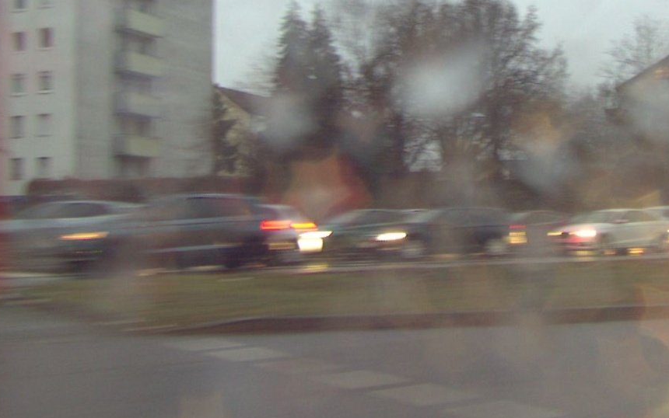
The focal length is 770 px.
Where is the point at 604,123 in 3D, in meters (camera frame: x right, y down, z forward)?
(15.03, -4.56, 41.82)

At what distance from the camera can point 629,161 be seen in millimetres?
54411

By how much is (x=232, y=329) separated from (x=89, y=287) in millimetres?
3137

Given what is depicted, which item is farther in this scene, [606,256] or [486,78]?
[486,78]

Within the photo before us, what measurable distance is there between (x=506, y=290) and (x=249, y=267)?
5.09m

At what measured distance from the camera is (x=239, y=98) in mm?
40514

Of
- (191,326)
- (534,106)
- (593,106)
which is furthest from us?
(534,106)

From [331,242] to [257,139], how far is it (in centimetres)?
1864

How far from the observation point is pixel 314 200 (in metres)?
40.0

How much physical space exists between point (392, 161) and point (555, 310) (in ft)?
120

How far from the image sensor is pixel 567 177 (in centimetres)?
5043

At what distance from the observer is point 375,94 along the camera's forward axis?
3966 cm

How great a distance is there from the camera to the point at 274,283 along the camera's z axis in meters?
11.6

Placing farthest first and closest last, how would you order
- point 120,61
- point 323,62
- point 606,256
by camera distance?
point 120,61 > point 323,62 > point 606,256

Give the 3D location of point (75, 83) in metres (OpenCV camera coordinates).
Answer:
(-16.70, -7.84, 50.70)

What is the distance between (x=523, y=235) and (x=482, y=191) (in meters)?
19.3

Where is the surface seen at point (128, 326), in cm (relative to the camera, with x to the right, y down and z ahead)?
(-254, 140, 967)

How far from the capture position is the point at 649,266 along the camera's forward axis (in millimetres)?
15692

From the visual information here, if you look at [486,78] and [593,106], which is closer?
[593,106]

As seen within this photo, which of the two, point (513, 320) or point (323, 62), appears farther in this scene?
point (323, 62)

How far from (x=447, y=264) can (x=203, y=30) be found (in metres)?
50.3

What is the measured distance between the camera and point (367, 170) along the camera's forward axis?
1565 inches

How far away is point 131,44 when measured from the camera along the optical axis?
54.6 meters
